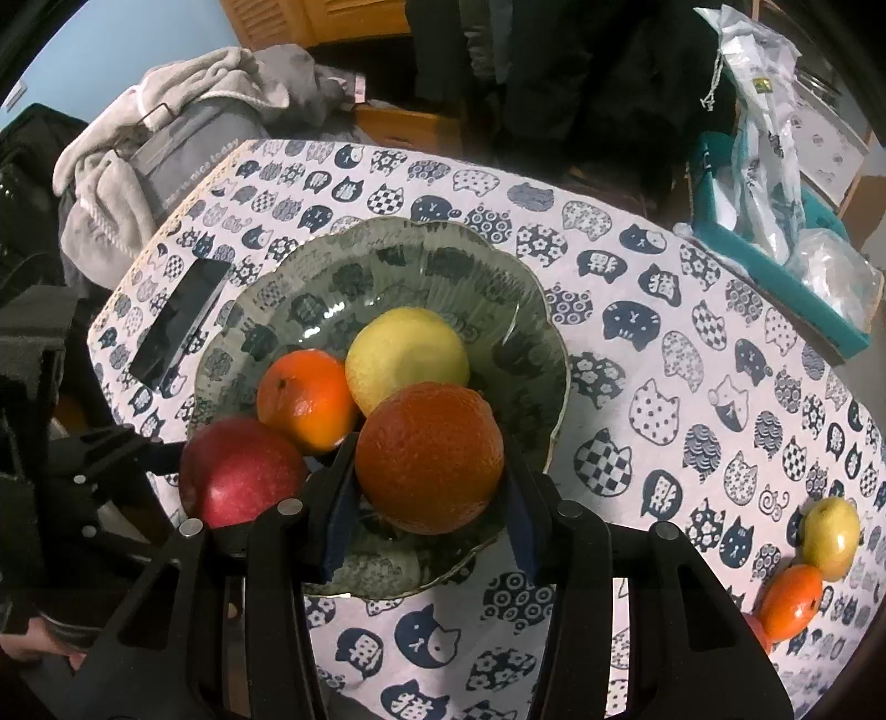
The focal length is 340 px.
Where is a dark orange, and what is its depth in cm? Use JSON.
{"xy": [429, 463], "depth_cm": 8.5}
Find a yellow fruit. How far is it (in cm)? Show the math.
Location: (407, 346)
Edges: (345, 374), (459, 337)
Size in pixels = √((459 − 345)² + (374 − 337)²) = 120 px
True size ≈ 6.4 cm
Depth = focal length × true size / size in pixels = 340 × 6.4 / 120 = 18.1 cm
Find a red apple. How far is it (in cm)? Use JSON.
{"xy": [238, 468], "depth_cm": 12.7}
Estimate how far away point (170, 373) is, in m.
0.267
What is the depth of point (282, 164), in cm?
36.3
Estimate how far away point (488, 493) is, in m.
0.095
